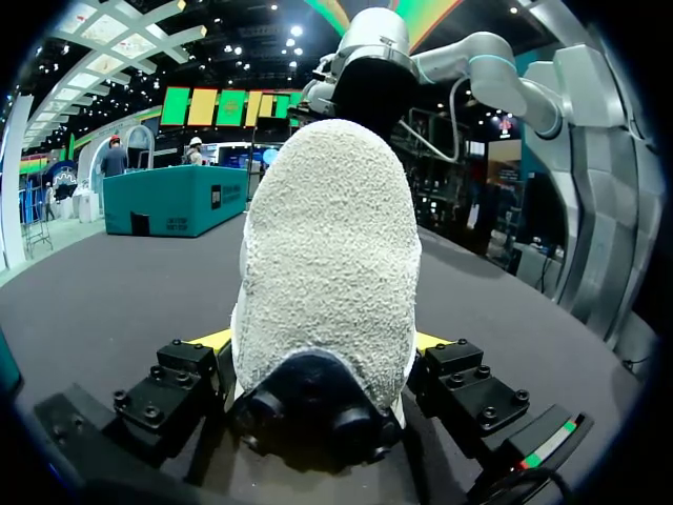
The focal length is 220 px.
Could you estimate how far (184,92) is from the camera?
349.6cm

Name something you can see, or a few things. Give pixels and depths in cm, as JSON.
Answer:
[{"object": "shoe", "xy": [327, 264], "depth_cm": 6.7}]

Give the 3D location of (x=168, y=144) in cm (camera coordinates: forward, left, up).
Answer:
(387.8, 388.8, 259.7)

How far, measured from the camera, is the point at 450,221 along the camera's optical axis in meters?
2.748

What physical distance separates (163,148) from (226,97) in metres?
1.981

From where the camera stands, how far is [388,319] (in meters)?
0.066

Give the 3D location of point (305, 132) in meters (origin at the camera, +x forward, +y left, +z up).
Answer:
(0.073, 0.009, 0.044)

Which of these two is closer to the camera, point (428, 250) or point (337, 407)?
point (337, 407)

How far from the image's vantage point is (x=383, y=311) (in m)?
0.066

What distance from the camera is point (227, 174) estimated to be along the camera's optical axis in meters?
0.502

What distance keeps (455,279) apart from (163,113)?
21.017 feet

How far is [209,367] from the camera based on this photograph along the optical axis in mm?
65

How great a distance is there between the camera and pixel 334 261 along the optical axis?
68mm

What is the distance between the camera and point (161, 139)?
3780mm

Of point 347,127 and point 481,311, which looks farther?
point 481,311

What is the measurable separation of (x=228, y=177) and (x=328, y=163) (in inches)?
21.20

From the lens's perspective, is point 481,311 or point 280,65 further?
point 280,65

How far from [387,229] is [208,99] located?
5.895 metres
